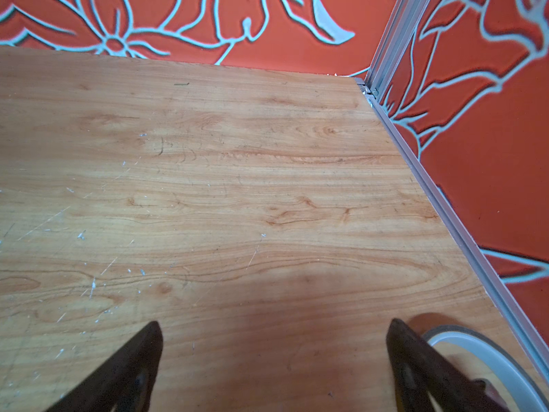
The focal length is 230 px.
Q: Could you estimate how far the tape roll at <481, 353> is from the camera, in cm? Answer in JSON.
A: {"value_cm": 15.8}
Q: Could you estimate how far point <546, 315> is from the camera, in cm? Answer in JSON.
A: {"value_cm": 22.1}
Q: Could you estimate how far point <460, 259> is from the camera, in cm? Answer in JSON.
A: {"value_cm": 21.4}
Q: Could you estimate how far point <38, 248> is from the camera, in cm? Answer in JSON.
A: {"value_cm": 17.0}
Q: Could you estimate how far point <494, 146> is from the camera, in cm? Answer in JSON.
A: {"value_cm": 25.5}
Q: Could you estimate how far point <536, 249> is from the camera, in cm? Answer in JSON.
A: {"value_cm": 22.5}
